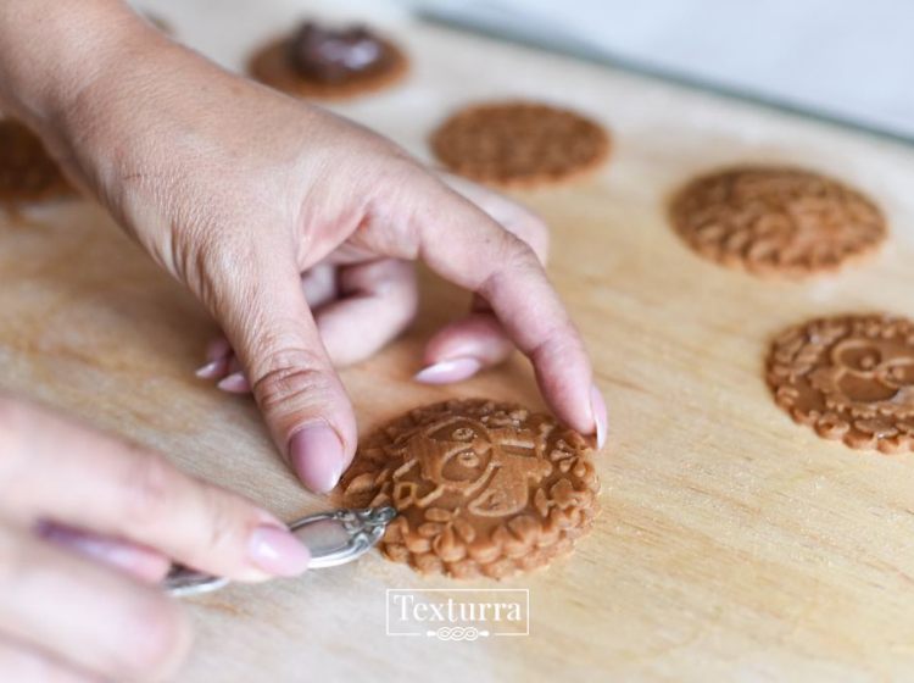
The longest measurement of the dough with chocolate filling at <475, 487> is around 7 cm.
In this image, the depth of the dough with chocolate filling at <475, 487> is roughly 40 cm.
